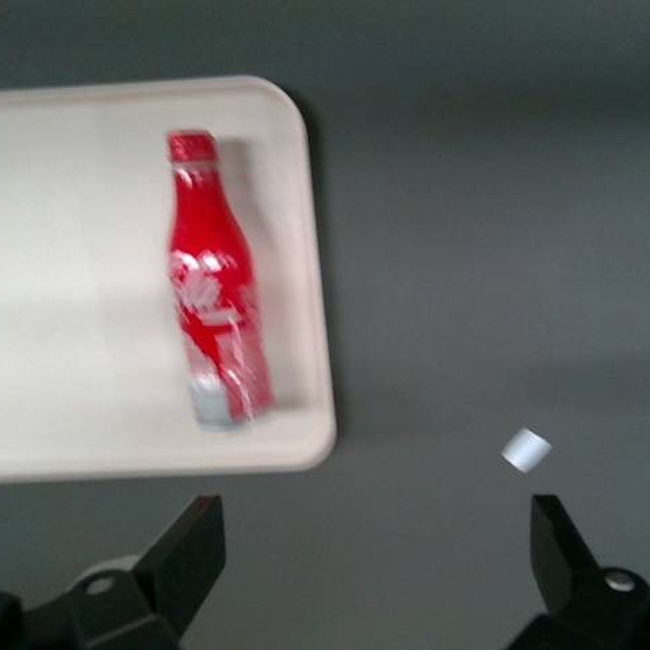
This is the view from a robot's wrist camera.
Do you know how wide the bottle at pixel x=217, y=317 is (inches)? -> It measures about 1.9 in.
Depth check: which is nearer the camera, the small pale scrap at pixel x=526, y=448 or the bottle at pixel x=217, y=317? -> The bottle is nearer.
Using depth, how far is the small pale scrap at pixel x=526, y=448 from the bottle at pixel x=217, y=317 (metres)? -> Best guess: 0.240 m.
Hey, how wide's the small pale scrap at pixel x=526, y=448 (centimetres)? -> Around 3.0 cm across.
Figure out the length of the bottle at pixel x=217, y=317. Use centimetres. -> I make the bottle at pixel x=217, y=317 about 18.2 cm.
